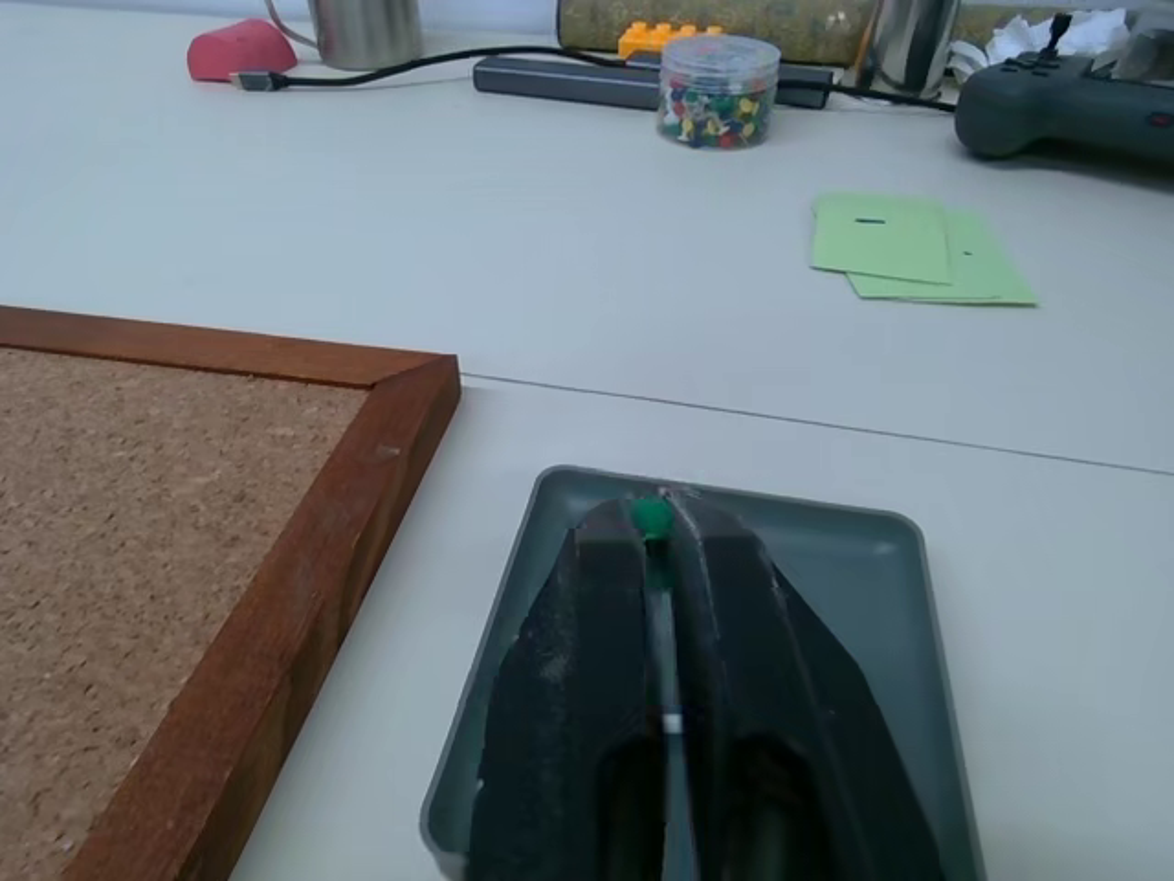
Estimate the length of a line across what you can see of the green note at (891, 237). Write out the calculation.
Physical span ≈ 5.3 cm
Edges: (815, 231), (944, 242)
Span in the image = sqrt((944 - 815)^2 + (242 - 231)^2) = 129 px
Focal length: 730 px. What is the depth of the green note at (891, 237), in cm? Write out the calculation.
Depth = focal length * physical span / span in the image = 730 * 5.3 / 129 = 30.0 cm
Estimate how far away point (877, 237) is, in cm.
29.7
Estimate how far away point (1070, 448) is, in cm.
20.5
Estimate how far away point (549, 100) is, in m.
0.43
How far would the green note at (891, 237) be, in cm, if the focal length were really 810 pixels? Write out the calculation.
Depth = focal length * physical span / span in the image = 810 * 5.3 / 129 = 33.3 cm
